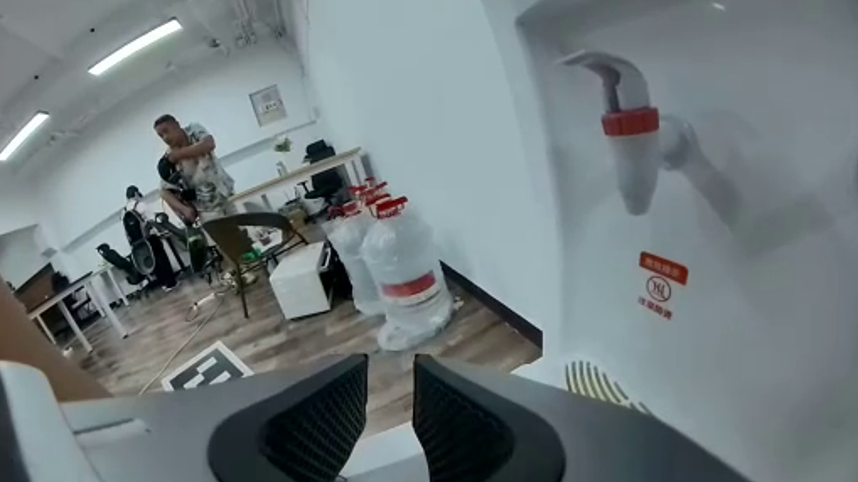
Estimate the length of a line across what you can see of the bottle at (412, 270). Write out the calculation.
Physical size: about 23.2 cm
Endpoints: (373, 278), (439, 266)
Size in the image = sqrt((439 - 373)^2 + (278 - 266)^2) = 67 px
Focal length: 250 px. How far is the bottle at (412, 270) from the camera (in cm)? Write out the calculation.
Distance = focal length * physical size / size in the image = 250 * 23.2 / 67 = 86.6 cm
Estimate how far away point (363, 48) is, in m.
1.058
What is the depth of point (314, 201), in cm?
385.4
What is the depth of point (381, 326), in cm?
103.3
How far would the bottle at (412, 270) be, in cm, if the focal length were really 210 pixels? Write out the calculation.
Distance = focal length * physical size / size in the image = 210 * 23.2 / 67 = 72.7 cm
